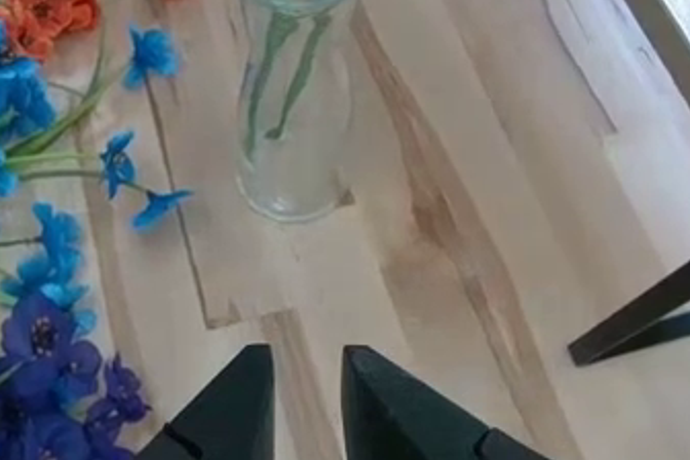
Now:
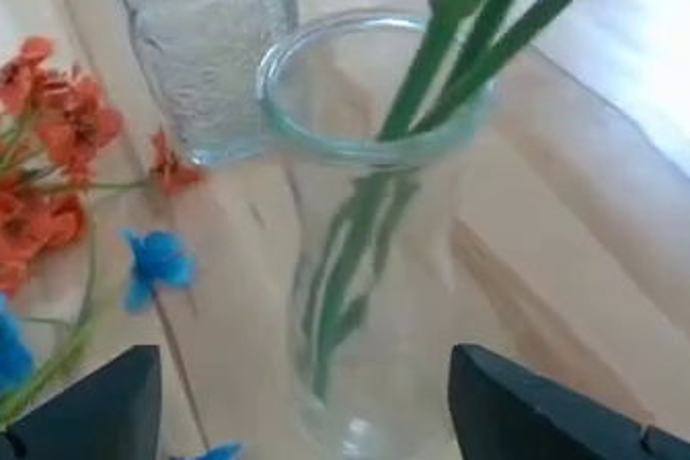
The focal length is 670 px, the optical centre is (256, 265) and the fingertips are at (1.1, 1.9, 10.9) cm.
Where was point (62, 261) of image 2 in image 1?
[78, 43]
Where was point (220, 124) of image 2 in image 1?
out of view
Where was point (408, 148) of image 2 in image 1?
[316, 0]
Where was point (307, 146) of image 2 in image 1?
out of view
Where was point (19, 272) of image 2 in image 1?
[47, 46]
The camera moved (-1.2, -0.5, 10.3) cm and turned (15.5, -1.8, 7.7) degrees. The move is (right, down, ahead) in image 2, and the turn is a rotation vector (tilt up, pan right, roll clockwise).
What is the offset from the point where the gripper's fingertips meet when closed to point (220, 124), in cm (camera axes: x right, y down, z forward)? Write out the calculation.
Match in image 1: out of view, so can't triangulate
Estimated depth ≈ 29.3 cm
Right of the camera = (x - centre x) · depth / focal length = (220 - 256) · 29.3 / 670 = -1.6 cm
Down from the camera = (y - centre y) · depth / focal length = (124 - 265) · 29.3 / 670 = -6.2 cm
Offset = (right, down, depth) - fingertips = (-1.6, -6.2, 29.3) - (1.1, 1.9, 10.9) = (-2.7, -8.1, 18.4) cm
Would the fingertips close on that exact spot? no
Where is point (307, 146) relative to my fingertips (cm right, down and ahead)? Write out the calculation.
Match in image 1: out of view, so can't triangulate
Estimated depth ≈ 12.5 cm
Right of the camera = (x - centre x) · depth / focal length = (307 - 256) · 12.5 / 670 = 1.0 cm
Down from the camera = (y - centre y) · depth / focal length = (146 - 265) · 12.5 / 670 = -2.2 cm
Offset = (right, down, depth) - fingertips = (1.0, -2.2, 12.5) - (1.1, 1.9, 10.9) = (-0.1, -4.1, 1.6) cm
Would the fingertips close on that exact spot? no
